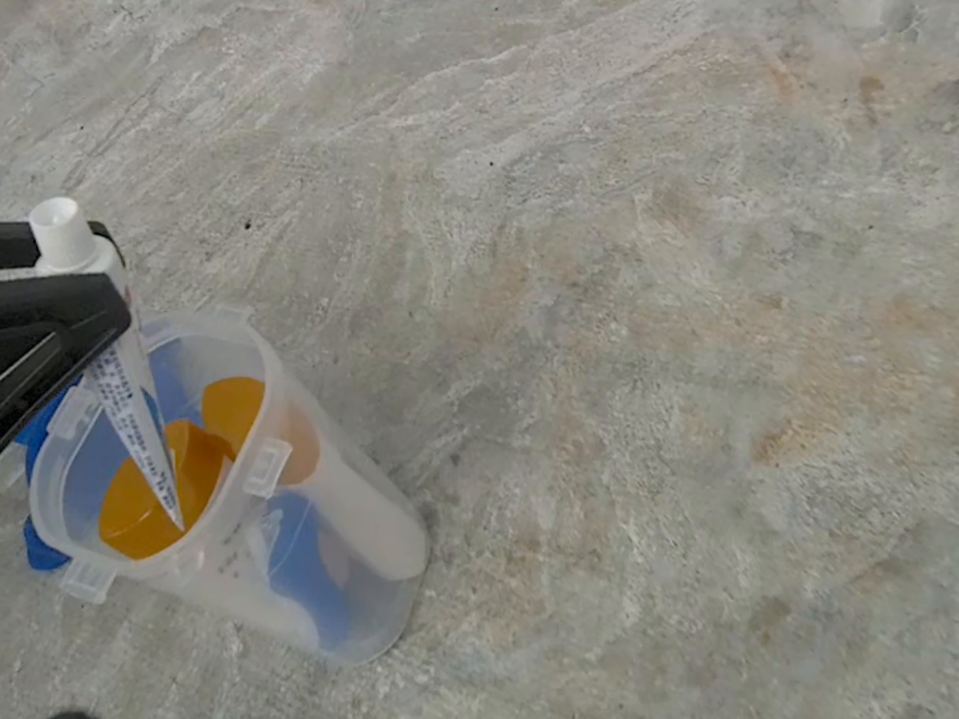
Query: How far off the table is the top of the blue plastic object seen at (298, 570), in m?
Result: 0.116 metres
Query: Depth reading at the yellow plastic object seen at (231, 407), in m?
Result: 0.292 metres
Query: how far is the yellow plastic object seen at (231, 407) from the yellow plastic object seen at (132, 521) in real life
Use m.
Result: 0.046 metres
